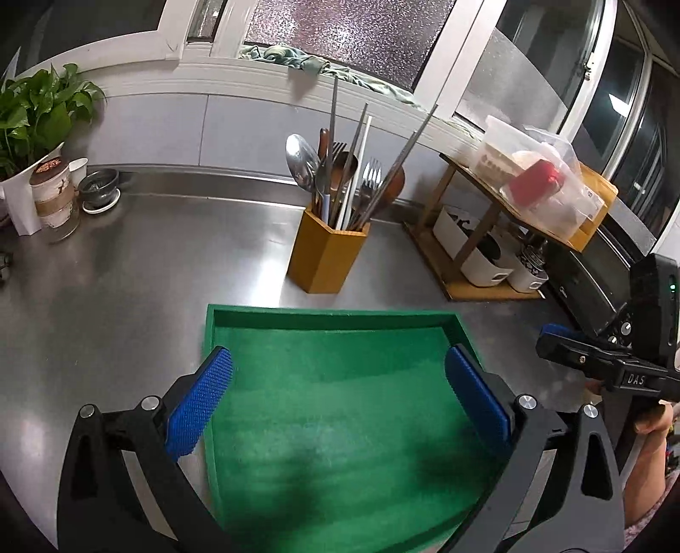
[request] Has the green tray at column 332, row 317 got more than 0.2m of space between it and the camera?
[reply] yes
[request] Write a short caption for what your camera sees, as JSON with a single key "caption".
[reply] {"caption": "A metal kitchen counter beneath windows, with cutlery in a holder, a potted plant and an empty tray"}
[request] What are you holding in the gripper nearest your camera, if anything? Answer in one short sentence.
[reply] I'm not holding anything; the jaws are open and empty.
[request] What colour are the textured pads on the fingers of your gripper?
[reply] Blue
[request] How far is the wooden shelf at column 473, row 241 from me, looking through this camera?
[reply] 0.397m
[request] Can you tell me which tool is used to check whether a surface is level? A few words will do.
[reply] A spirit level
